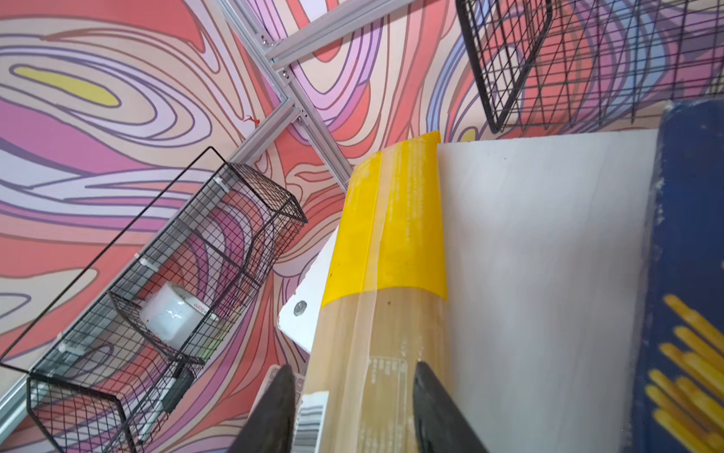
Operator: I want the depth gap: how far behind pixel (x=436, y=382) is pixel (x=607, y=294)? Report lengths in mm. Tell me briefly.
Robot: 50 millimetres farther.
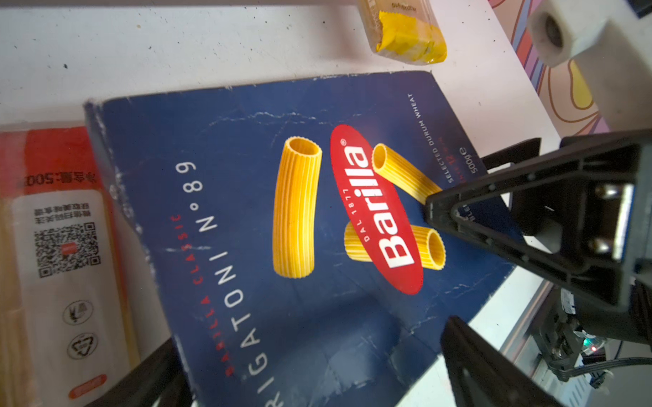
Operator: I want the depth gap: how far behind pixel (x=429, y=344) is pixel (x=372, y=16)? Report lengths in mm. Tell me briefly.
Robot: 76 millimetres farther.
